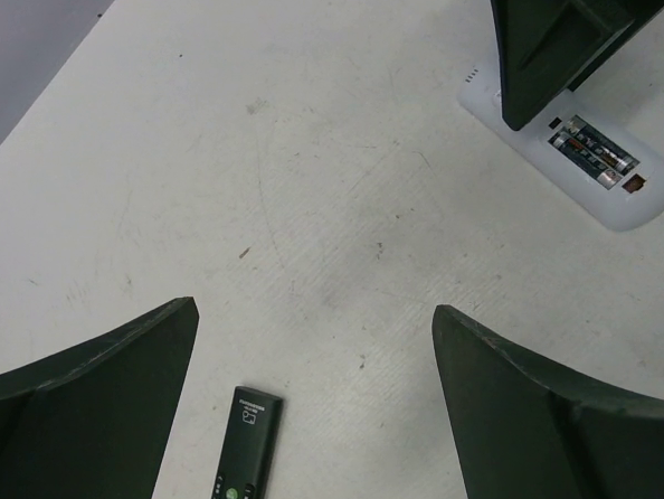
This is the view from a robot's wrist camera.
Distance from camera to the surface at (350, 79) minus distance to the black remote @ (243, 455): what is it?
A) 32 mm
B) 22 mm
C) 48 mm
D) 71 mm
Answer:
C) 48 mm
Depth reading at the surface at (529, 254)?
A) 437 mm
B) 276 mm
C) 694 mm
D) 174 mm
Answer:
B) 276 mm
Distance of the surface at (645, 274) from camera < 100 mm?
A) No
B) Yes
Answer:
A) No
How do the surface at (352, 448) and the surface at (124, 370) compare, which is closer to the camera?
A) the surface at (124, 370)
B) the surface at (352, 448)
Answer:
A) the surface at (124, 370)
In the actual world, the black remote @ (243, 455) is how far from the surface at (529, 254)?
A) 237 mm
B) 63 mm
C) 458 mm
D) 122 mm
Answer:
A) 237 mm
